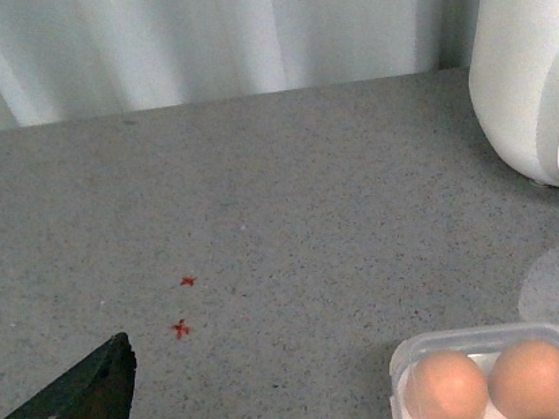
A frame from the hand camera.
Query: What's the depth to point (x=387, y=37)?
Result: 61.1 cm
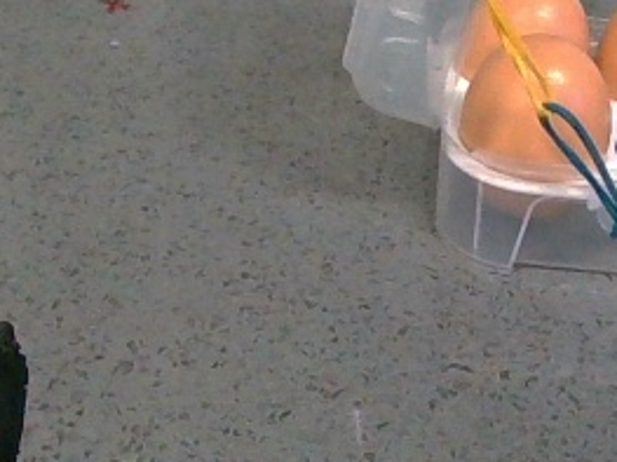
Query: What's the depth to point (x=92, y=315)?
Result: 24.7 cm
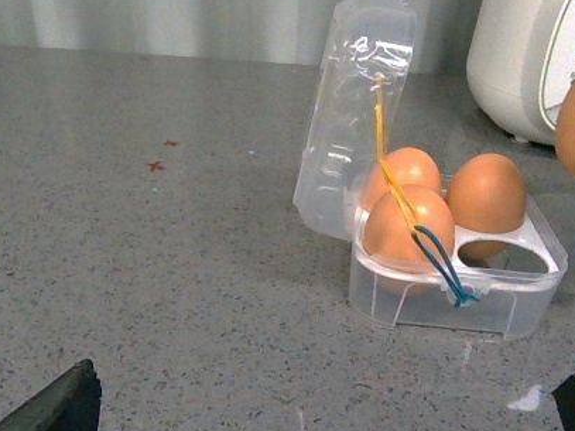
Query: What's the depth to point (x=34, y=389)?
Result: 21.8 cm
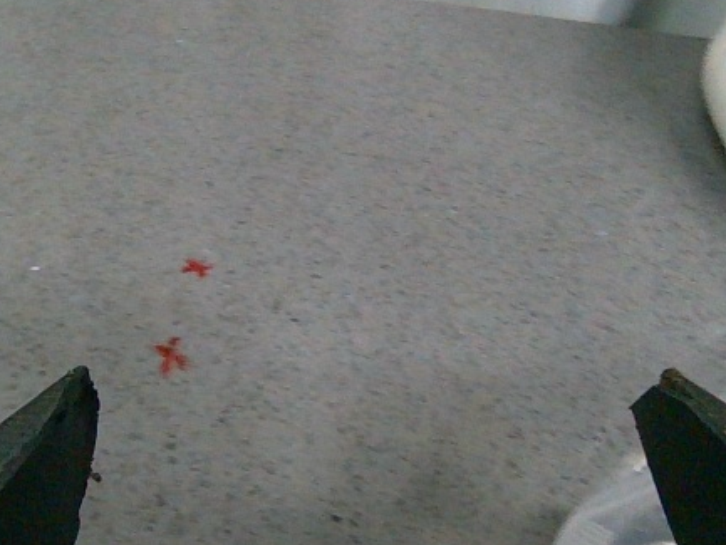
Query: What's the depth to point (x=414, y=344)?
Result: 27.6 cm
